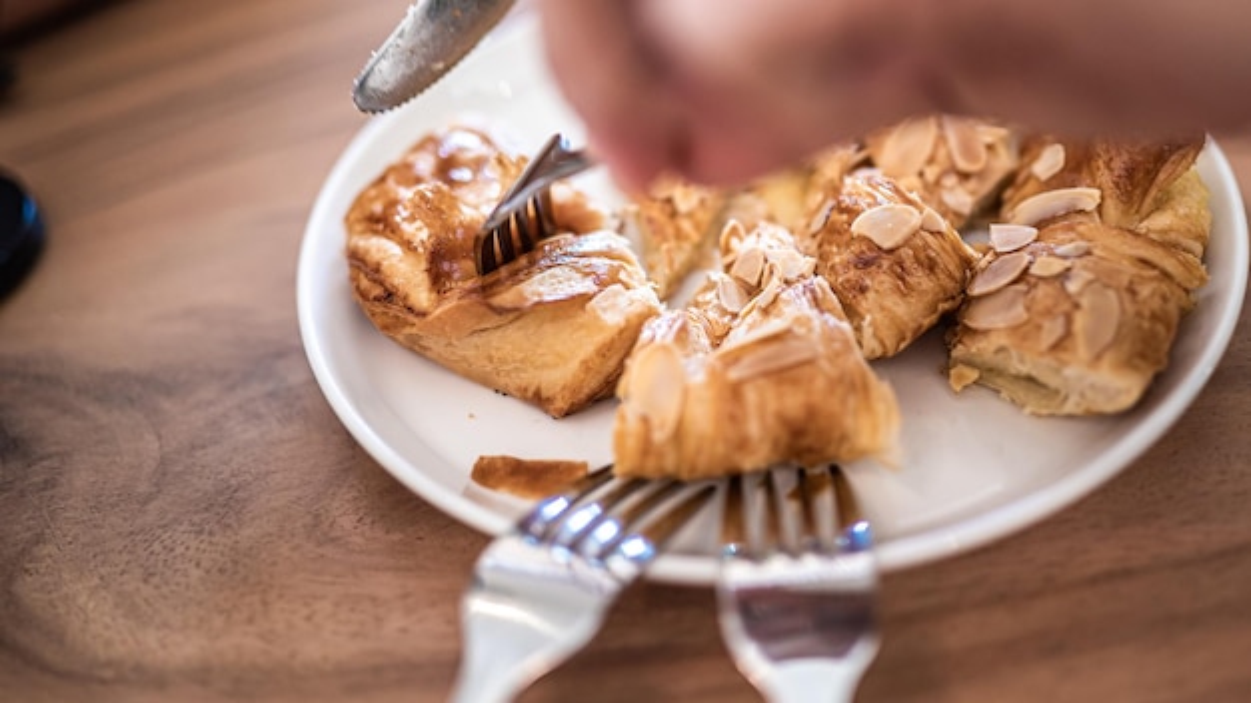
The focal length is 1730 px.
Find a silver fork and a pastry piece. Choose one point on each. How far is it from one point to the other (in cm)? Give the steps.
Silver fork: pixel (526, 206), depth ≈ 41.3 cm
Pastry piece: pixel (506, 308), depth ≈ 39.4 cm
Gap across the image ≈ 2.5 cm
Depth gap = 41.3 − 39.4 = 1.9 cm
Total distance = √(gap across the image² + depth gap²) = √(2.5² + 1.9²) = 3.1 cm
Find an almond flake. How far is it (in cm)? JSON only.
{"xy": [770, 358], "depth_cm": 36.0}
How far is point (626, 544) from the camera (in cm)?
34.5
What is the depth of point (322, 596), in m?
0.372
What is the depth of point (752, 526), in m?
0.346
